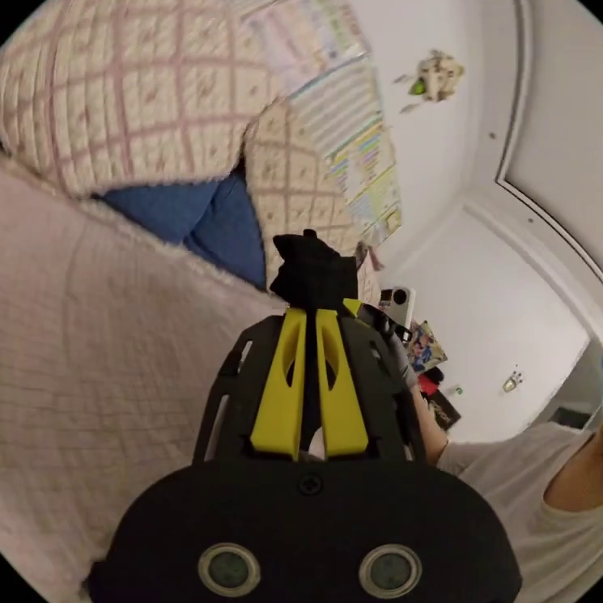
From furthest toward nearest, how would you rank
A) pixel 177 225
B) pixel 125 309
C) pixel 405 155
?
pixel 405 155, pixel 177 225, pixel 125 309

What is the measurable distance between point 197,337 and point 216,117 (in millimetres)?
733

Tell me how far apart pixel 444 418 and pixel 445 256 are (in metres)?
2.64

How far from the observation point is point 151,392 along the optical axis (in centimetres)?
32.2

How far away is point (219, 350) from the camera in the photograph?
58.0cm

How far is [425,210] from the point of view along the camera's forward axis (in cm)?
315.9

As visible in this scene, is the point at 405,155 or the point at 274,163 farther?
the point at 405,155

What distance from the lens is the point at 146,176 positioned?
526 millimetres

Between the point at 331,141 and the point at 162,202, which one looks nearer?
the point at 162,202

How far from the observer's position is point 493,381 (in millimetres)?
2568

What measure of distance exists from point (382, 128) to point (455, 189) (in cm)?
258.4

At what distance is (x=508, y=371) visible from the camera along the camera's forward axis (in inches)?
98.32

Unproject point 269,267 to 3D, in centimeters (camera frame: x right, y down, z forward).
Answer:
(-15.7, -16.9, 112.0)

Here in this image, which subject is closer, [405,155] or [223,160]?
[223,160]

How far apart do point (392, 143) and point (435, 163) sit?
109.1 centimetres

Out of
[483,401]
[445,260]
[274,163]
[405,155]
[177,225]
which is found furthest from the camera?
[445,260]

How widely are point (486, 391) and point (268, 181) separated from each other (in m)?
3.85

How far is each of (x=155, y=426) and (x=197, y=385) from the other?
144 mm

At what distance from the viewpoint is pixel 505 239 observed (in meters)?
3.04

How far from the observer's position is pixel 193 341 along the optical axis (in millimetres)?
517

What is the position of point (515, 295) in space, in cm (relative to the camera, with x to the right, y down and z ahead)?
(352.5, -14.4, 274.9)

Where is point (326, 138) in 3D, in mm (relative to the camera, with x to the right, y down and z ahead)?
(177, -1249, 1482)

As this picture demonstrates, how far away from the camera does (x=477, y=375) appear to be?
270.6 cm
